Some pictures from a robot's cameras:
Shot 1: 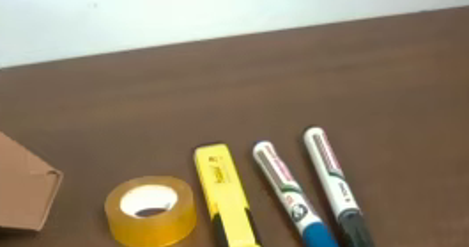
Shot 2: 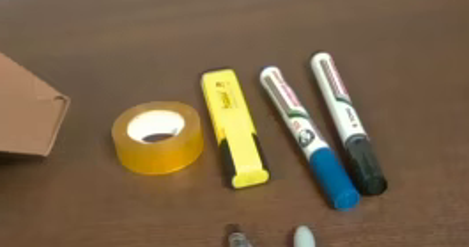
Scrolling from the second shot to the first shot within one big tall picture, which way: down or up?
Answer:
Up
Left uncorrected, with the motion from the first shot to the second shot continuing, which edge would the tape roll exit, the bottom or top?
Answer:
Top
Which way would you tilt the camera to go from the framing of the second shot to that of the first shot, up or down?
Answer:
Up
